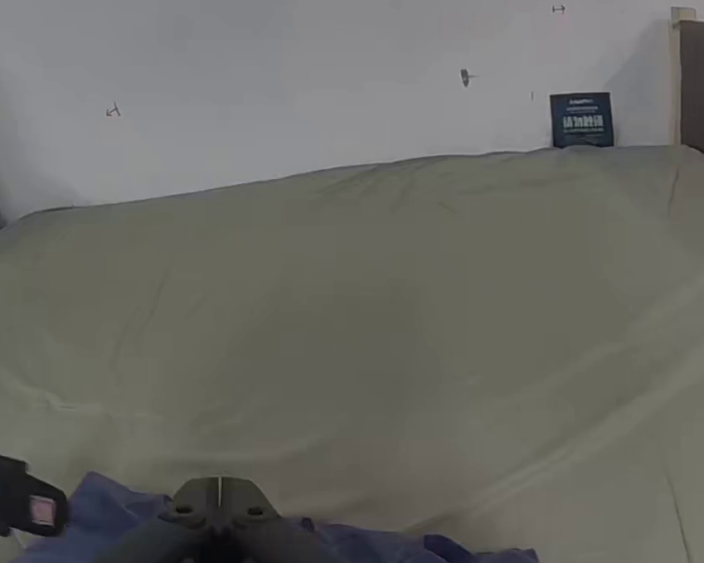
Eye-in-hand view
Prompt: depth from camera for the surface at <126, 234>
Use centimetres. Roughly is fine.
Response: It's roughly 98 cm from the lens.

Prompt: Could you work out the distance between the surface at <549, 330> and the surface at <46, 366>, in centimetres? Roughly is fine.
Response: Looks like 65 cm.

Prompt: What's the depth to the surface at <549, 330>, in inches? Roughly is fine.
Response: 20 in or so.

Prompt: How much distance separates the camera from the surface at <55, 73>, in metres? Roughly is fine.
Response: It's roughly 1.13 m from the lens.

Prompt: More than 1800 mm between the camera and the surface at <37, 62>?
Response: No.

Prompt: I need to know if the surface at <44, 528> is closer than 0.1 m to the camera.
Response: No.

